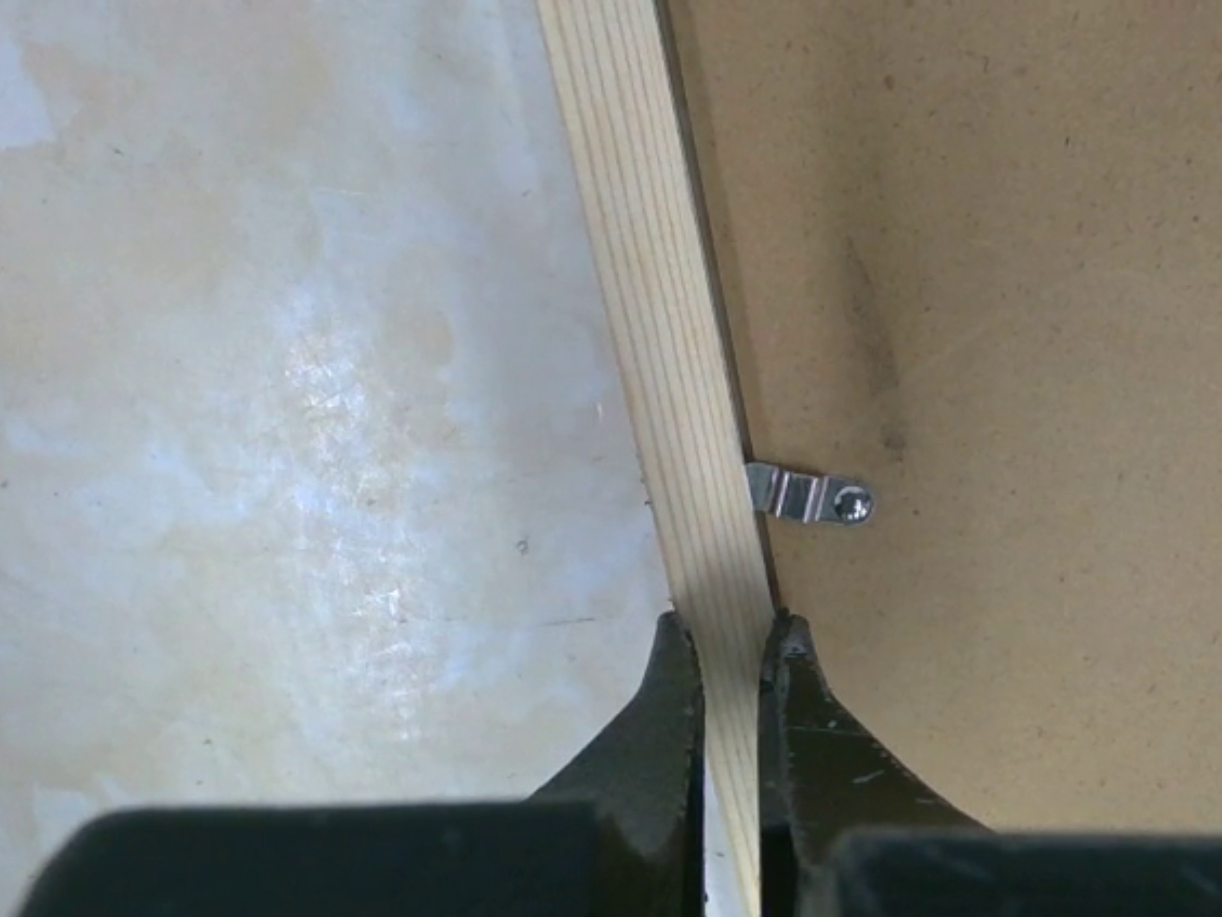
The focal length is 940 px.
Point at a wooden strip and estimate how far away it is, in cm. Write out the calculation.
Location: (719, 530)
Opposite edges: (644, 474), (740, 454)
Apparent size = sqrt((740 - 644)^2 + (474 - 454)^2) = 98 px
Physical size ≈ 1.4 cm
Distance = focal length * physical size / apparent size = 940 * 1.4 / 98 = 13.4 cm
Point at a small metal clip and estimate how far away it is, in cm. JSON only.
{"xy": [794, 496], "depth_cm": 15.2}
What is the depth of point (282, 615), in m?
0.166
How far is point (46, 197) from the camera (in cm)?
14.3
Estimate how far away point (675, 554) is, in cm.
13.8
